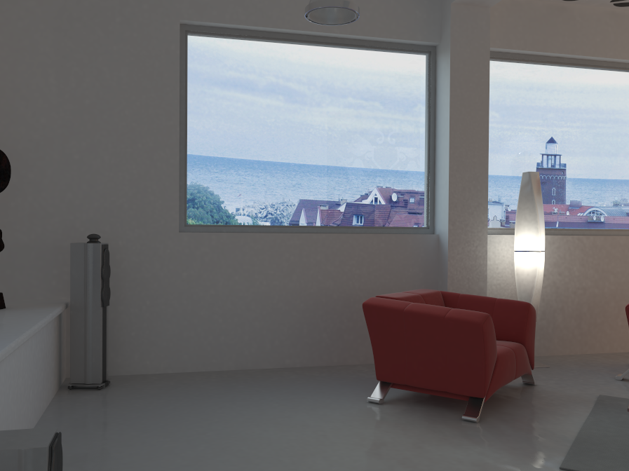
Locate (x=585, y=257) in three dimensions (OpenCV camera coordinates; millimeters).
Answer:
(2740, 223, 6272)

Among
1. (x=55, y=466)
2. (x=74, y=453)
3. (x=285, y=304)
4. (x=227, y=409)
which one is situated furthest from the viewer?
(x=285, y=304)

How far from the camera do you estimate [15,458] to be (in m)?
2.34

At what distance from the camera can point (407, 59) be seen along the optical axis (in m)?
5.93

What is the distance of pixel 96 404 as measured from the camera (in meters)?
4.30

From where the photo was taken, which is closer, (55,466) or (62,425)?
(55,466)

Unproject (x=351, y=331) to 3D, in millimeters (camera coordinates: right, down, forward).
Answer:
(340, 882, 5676)

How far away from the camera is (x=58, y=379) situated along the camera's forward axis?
4.71 m

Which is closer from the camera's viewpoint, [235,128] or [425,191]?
[235,128]

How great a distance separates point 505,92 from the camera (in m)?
6.18

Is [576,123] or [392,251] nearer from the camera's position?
[392,251]

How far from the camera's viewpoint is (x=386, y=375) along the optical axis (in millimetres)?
4437

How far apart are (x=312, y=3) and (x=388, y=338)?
237 centimetres

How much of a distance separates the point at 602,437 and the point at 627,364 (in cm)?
249

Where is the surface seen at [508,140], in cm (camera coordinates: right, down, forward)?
(193, -94, 620)

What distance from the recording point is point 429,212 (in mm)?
5965

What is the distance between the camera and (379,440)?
359 centimetres

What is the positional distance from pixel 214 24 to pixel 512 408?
3913mm

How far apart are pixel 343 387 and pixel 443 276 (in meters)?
1.58

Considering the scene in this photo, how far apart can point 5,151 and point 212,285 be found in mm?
1967

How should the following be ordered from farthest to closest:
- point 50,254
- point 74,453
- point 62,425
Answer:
1. point 50,254
2. point 62,425
3. point 74,453

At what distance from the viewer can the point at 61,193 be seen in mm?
5071

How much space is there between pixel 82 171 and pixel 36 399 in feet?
6.53
